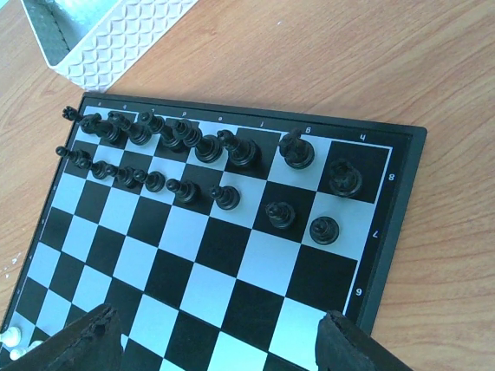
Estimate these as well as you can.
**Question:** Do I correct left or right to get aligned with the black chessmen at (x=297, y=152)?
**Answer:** right

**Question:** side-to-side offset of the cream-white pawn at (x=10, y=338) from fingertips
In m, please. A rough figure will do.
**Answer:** left by 0.17 meters

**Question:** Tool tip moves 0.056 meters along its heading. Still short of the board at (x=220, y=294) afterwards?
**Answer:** yes

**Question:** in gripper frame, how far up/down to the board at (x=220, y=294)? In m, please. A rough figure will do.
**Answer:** down by 0.07 meters

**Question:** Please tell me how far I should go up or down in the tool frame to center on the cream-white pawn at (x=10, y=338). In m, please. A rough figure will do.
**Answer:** down by 0.15 meters

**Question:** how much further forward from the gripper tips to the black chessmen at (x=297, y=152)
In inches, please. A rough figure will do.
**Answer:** about 4 inches

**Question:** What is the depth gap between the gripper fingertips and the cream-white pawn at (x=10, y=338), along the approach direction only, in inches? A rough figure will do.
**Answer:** about 5 inches

